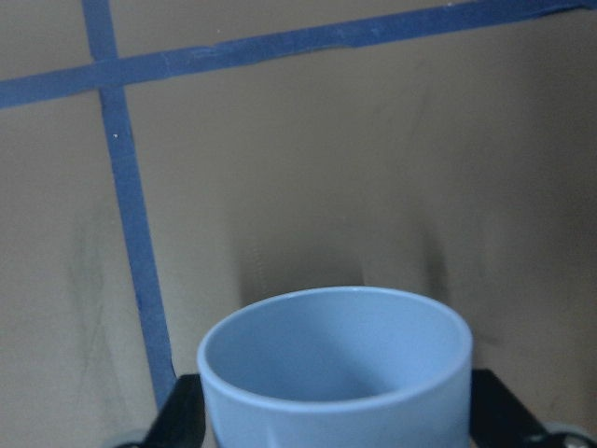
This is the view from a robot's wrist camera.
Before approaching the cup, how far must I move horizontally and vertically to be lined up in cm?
0.2 centimeters to the right; 0.7 centimeters up
